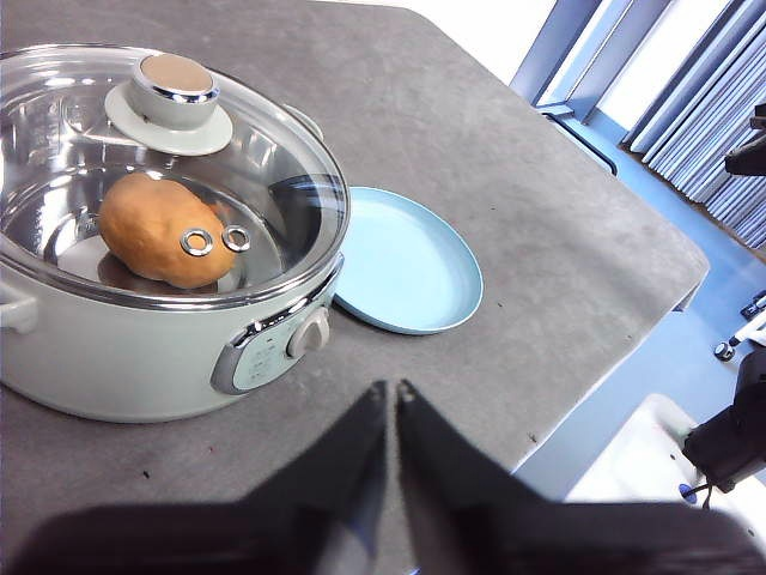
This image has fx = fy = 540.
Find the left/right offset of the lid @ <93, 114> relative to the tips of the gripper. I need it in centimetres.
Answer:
21.1 centimetres left
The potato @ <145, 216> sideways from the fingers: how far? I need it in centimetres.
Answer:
15.9 centimetres left
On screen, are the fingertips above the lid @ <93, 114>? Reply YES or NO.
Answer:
NO
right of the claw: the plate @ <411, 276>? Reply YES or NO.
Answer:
YES
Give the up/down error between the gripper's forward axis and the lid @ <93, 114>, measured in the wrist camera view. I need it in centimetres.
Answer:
5.2 centimetres up
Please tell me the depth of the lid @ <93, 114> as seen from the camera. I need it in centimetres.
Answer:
approx. 38.7 centimetres
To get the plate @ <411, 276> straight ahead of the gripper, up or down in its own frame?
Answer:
down
